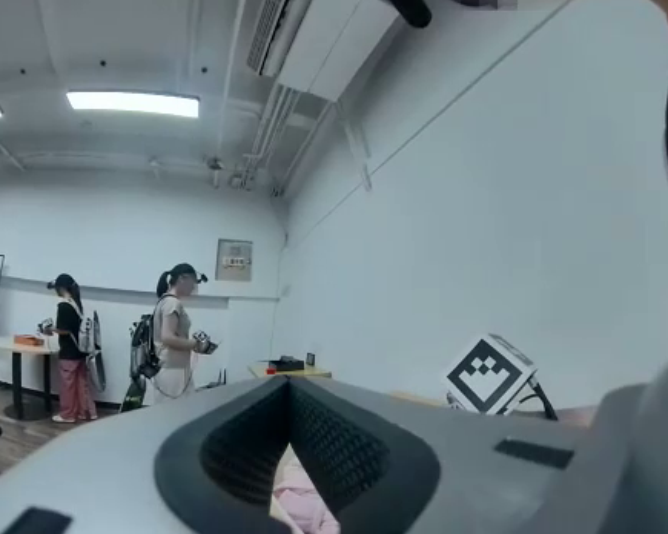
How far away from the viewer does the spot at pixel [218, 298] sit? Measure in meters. ~2.63 meters.
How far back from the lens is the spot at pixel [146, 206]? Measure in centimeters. ~228 centimeters.
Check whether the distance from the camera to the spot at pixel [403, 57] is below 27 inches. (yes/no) No.
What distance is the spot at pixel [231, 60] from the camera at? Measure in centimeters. ~125 centimeters.
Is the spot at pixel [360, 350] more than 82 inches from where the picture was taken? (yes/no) No.
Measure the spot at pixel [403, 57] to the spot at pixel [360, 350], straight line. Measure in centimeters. ~209 centimeters.
